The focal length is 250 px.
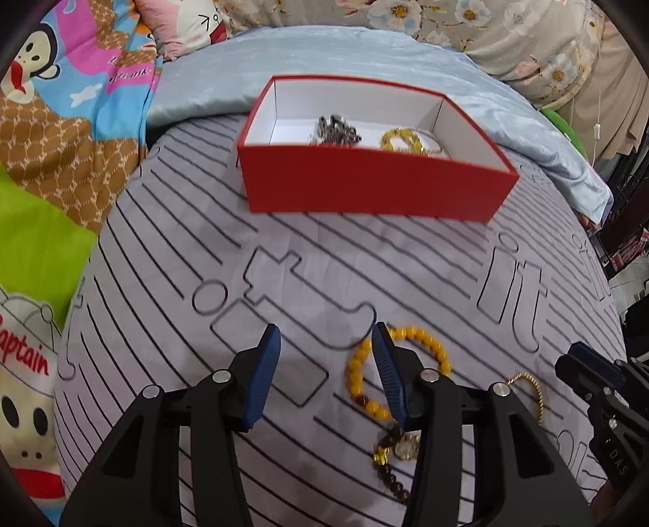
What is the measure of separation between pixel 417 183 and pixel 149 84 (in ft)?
1.533

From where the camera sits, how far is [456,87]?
0.395 m

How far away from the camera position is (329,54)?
41.0 centimetres

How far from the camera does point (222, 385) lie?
0.070 m

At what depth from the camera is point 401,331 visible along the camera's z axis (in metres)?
0.148

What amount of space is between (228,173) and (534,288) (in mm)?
318

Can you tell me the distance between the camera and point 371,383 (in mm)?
135

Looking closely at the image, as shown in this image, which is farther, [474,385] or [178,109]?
[178,109]

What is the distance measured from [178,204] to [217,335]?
131mm

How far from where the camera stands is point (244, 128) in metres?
0.156

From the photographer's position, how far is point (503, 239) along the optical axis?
201 millimetres

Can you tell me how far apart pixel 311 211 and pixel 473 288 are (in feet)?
0.471

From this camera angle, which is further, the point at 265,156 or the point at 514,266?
the point at 514,266

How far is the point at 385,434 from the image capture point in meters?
0.118

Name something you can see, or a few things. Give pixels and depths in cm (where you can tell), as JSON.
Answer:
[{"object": "striped sheet", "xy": [283, 259], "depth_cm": 17.5}, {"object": "red box", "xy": [377, 190], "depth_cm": 17.8}, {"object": "charm", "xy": [381, 456], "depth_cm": 10.8}, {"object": "yellow bead bracelet", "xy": [401, 140]}]

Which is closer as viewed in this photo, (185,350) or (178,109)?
(185,350)

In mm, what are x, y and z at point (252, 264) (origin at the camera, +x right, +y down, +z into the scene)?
(-51, 1, 171)

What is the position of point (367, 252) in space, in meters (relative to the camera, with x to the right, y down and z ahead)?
(0.031, -0.008, 0.182)
